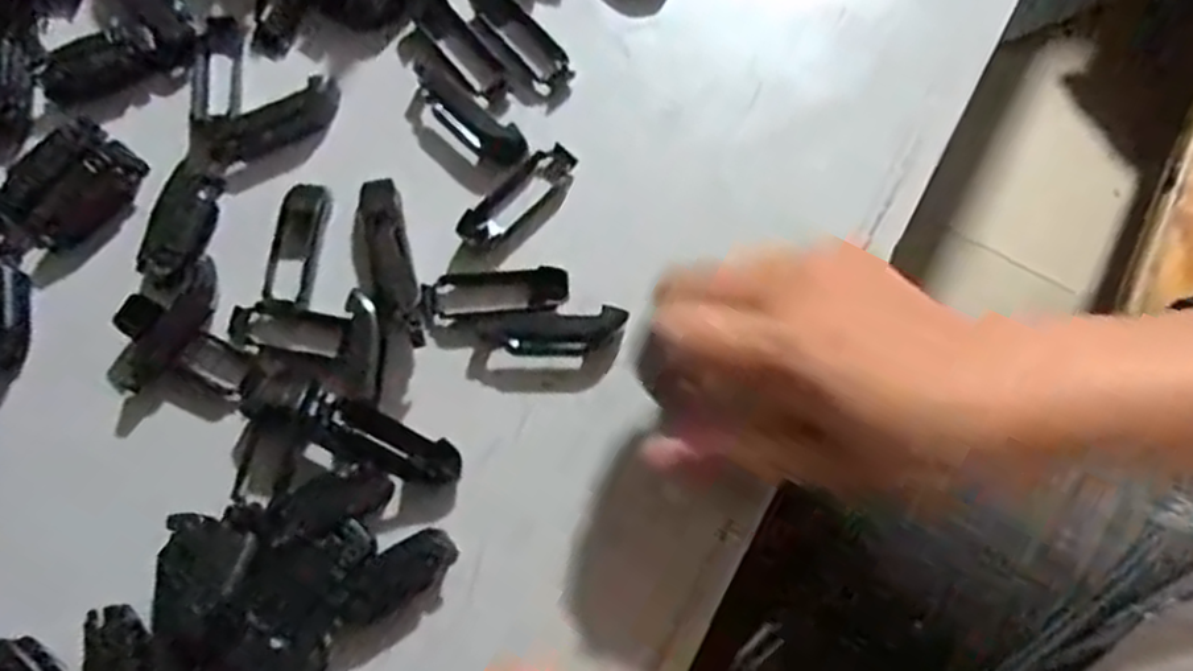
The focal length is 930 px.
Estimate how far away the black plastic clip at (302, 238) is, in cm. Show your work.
Edges: (312, 184), (284, 300)
Physical span ≈ 4.6 cm
Span in the image = √((312 - 284)² + (300 - 184)²) = 119 px
Depth = focal length · physical span / span in the image = 930 · 4.6 / 119 = 35.9 cm
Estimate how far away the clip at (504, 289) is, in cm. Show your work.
Edges: (422, 300), (569, 286)
Physical span ≈ 5.6 cm
Span in the image = √((569 - 422)² + (300 - 286)²) = 148 px
Depth = focal length · physical span / span in the image = 930 · 5.6 / 148 = 35.2 cm
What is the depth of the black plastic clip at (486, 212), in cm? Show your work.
Edges: (465, 243), (571, 154)
Physical span ≈ 5.5 cm
Span in the image = √((571 - 465)² + (243 - 154)²) = 138 px
Depth = focal length · physical span / span in the image = 930 · 5.5 / 138 = 37.1 cm
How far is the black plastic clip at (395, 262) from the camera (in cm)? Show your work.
Edges: (384, 178), (416, 347)
Physical span ≈ 6.6 cm
Span in the image = √((416 - 384)² + (347 - 178)²) = 172 px
Depth = focal length · physical span / span in the image = 930 · 6.6 / 172 = 35.7 cm
